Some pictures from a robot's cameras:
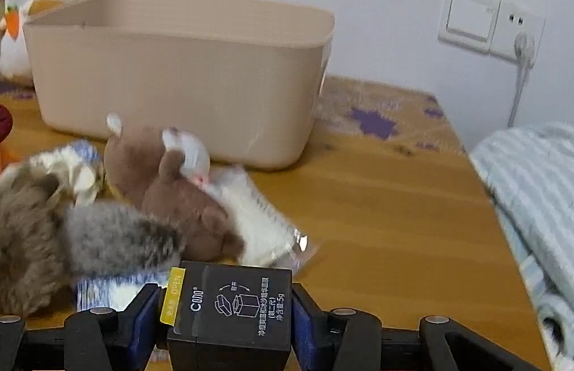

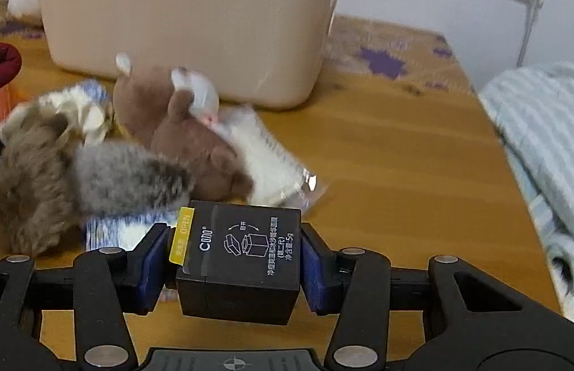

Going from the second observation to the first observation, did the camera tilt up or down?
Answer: up
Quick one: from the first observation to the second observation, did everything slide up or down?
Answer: up
